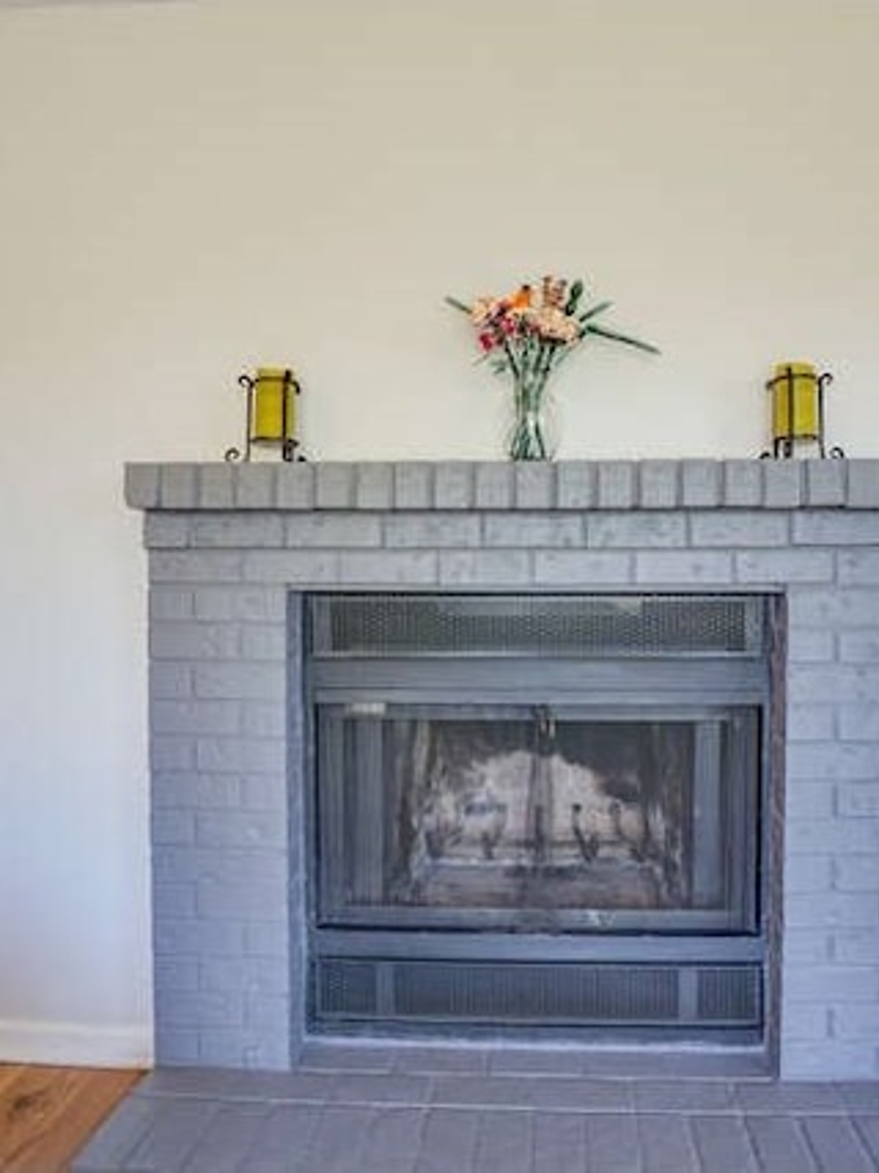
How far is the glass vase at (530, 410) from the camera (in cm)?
183.5
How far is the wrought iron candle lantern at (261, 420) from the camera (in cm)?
182.0
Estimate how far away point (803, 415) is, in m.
1.793
